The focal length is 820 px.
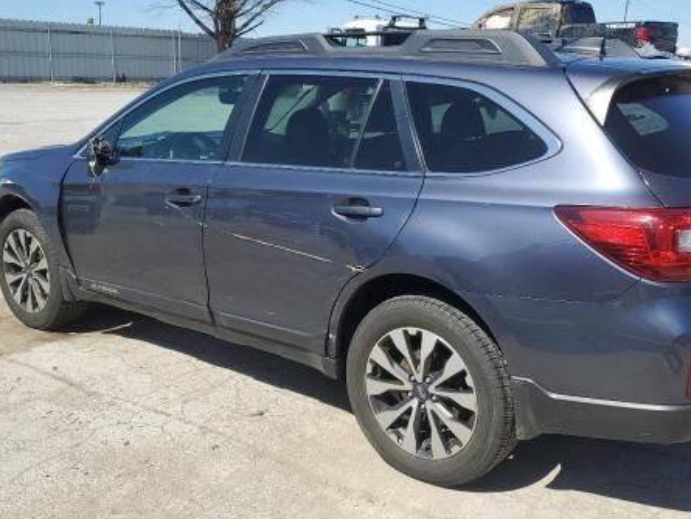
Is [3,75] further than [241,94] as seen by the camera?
Yes

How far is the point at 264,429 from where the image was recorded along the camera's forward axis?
3.91m

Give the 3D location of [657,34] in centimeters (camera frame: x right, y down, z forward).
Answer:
(651, -468, 1675)

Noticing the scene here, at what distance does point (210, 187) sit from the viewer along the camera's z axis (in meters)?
4.00

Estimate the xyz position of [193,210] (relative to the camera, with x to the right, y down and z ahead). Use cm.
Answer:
(-74, -24, 407)

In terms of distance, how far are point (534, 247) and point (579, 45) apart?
5.19 ft

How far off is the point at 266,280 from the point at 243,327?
13.1 inches

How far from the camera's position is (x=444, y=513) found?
319 centimetres

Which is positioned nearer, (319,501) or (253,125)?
(319,501)

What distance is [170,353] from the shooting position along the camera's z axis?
4875 mm

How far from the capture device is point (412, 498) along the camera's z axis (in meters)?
3.30

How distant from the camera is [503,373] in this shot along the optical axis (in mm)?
3091

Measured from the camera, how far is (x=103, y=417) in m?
4.03

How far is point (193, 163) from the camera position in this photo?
13.7 ft

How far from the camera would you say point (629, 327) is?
2770mm

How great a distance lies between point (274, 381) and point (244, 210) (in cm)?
110

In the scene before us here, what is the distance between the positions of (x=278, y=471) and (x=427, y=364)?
0.81 meters

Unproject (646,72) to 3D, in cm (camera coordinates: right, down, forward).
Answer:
(121, -75, 323)

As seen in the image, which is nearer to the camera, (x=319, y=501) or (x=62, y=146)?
(x=319, y=501)

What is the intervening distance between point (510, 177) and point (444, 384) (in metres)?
0.86

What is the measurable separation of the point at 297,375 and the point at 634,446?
181 cm

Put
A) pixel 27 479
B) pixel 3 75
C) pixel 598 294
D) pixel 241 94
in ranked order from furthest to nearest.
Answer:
pixel 3 75
pixel 241 94
pixel 27 479
pixel 598 294

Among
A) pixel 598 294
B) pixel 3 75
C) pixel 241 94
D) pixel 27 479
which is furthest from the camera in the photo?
pixel 3 75
